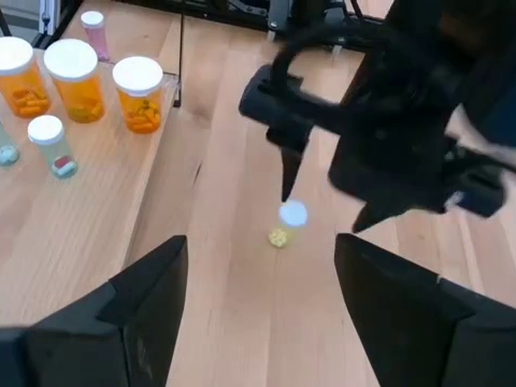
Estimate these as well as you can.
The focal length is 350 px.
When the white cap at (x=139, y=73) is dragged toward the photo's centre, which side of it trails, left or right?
Left
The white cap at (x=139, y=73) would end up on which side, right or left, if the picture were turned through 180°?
Right
